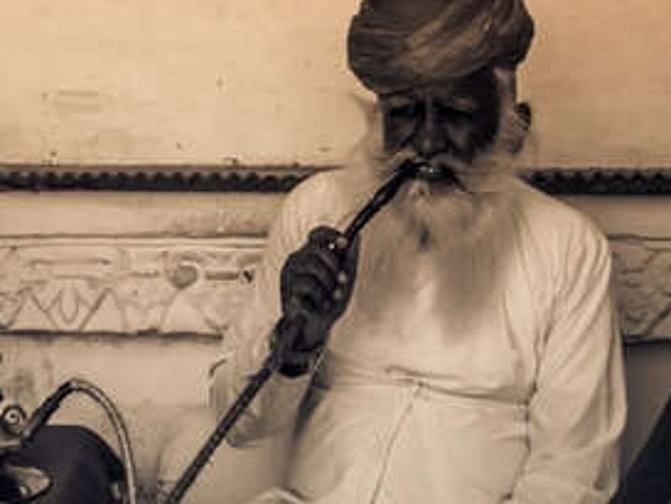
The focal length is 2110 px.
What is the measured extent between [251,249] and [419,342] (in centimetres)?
70

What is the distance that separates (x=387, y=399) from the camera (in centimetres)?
436

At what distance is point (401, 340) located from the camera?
438cm

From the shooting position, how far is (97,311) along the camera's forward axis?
4963mm

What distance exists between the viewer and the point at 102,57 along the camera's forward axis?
16.1 ft

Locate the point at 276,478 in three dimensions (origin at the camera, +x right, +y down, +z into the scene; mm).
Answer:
(-135, 520, 4852)

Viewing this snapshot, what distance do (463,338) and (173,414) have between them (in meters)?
0.99

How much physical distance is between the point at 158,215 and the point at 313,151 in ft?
1.28

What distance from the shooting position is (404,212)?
4358 mm

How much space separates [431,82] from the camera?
13.7 feet

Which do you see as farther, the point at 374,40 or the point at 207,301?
the point at 207,301

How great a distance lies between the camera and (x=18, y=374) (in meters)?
5.06

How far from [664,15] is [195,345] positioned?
1318 mm

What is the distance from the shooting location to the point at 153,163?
494cm

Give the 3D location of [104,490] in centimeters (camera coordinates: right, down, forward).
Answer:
(-52, 53, 469)

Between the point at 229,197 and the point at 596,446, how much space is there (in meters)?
1.15

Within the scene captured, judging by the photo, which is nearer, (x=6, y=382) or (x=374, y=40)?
(x=374, y=40)

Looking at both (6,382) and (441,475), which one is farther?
(6,382)

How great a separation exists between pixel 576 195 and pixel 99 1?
3.88 ft

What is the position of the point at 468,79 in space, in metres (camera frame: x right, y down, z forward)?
(0.26, -0.34, 4.21)

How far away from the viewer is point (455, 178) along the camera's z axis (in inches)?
169
